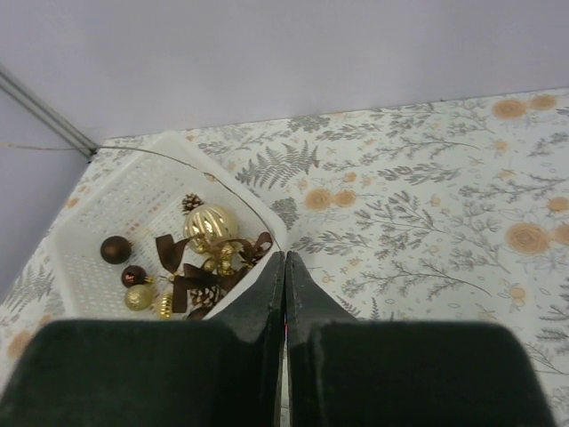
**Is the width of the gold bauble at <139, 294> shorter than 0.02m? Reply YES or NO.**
NO

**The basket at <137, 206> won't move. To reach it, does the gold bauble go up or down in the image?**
up

